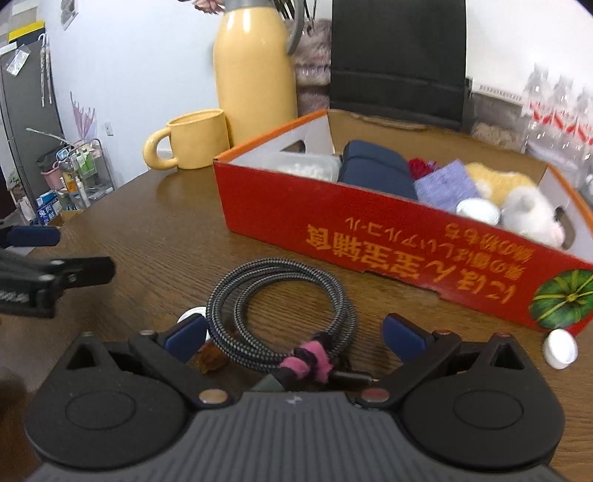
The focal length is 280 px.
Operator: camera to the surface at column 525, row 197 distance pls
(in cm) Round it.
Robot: approx. 16 centimetres
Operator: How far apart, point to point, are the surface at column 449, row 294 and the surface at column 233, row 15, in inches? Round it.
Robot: approx. 19 inches
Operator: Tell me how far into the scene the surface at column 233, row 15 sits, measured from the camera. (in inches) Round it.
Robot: approx. 12 inches
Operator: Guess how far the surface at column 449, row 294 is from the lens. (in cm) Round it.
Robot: approx. 17 centimetres
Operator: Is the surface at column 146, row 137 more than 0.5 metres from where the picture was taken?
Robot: yep
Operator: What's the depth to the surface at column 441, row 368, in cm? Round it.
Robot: approx. 7 centimetres
